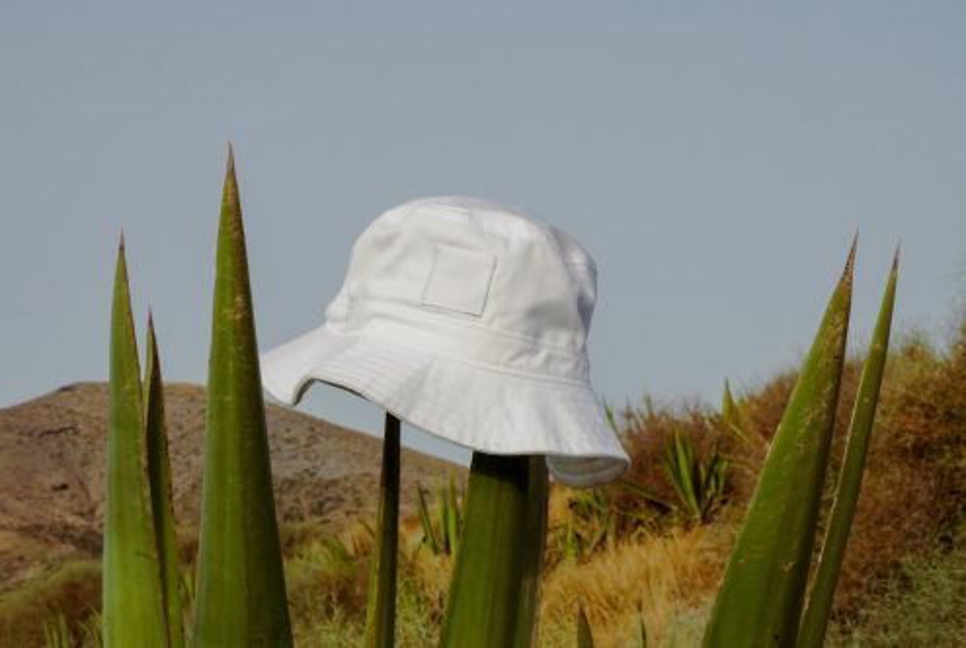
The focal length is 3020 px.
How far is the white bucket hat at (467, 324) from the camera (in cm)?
211.0
